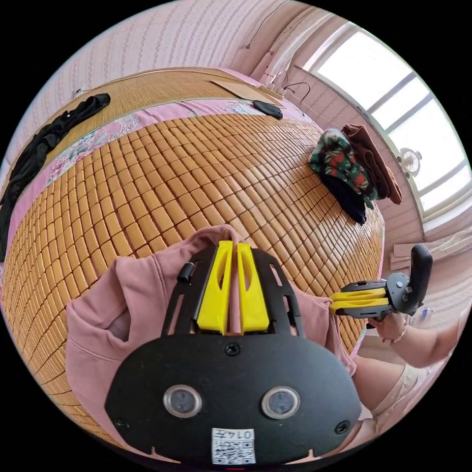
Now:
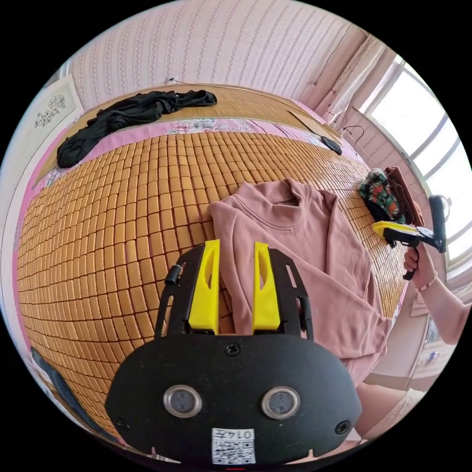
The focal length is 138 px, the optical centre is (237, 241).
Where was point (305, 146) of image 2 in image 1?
[226, 119]
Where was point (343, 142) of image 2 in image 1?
[285, 103]
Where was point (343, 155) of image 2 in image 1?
[285, 118]
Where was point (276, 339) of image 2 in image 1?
on the gripper
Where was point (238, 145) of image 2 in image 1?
[109, 165]
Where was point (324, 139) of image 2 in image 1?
[257, 104]
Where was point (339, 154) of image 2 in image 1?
[279, 118]
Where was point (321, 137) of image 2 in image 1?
[253, 102]
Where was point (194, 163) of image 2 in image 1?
[61, 231]
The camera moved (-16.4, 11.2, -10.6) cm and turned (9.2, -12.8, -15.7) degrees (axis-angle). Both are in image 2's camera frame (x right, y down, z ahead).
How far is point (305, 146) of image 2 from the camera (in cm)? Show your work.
Same point in image 1: (226, 119)
Lens distortion: too large to triangulate
Depth by eye: about 47.2 cm
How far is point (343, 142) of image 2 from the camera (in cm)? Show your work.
Same point in image 1: (285, 103)
Lens distortion: too large to triangulate
Depth by eye: about 77.3 cm
